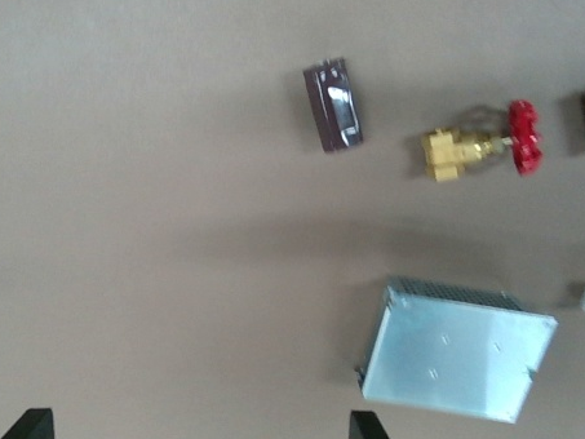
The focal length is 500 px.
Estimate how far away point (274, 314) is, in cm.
43.7
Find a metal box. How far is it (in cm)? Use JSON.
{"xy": [459, 350], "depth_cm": 39.6}
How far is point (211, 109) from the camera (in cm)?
38.0
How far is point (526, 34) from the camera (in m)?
0.351
